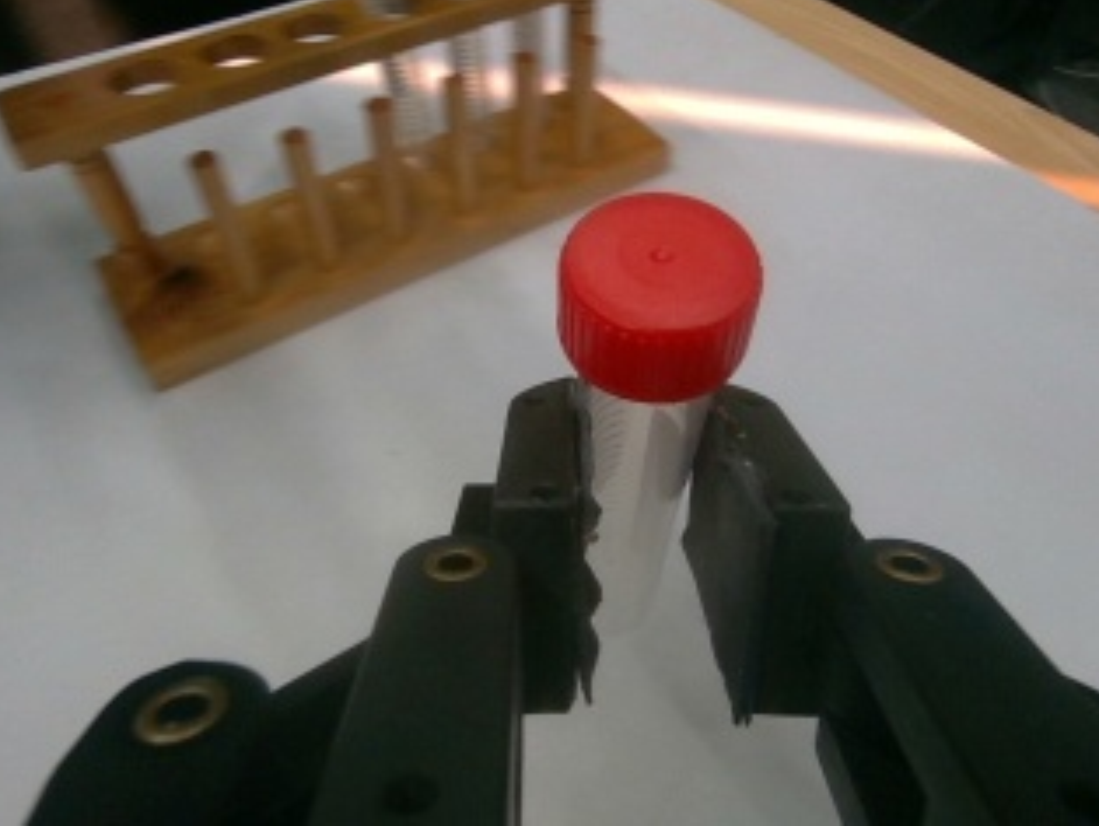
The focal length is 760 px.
(1) What's the minimum gripper opening that fits around the red cap?
Solution: 1.7 centimetres.
(2) Is the wooden rack or the red cap the nearer one?
Solution: The red cap.
